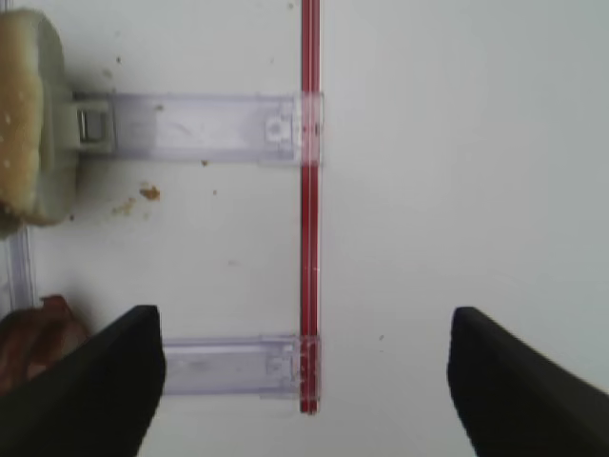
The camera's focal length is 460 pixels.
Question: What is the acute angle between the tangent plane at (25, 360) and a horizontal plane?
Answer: 44°

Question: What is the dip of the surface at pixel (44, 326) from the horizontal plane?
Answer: 68°

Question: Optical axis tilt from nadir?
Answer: 11°

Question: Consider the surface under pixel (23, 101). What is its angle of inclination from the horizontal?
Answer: 20°

